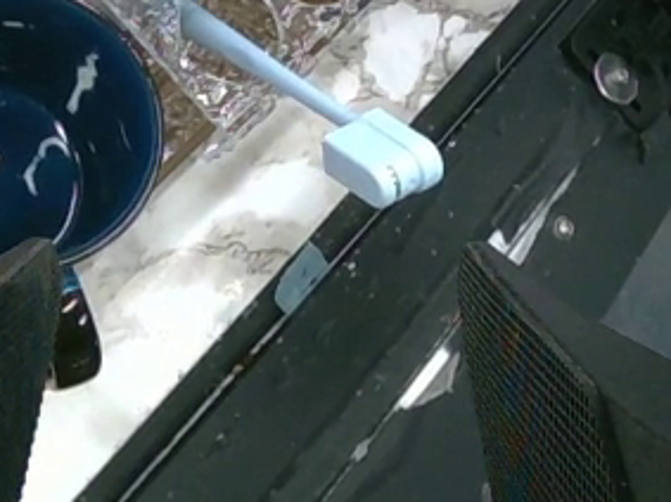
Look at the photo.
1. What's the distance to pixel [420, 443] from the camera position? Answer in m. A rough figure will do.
Roughly 0.43 meters.
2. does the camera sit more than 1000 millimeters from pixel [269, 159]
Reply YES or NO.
NO
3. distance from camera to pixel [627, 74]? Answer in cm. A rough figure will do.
The camera is 53 centimeters from pixel [627, 74].
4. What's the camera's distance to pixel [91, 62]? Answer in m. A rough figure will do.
The camera is 0.29 meters from pixel [91, 62].
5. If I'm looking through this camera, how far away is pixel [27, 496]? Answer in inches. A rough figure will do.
Approximately 14 inches.
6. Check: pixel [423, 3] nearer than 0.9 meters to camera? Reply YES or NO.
YES
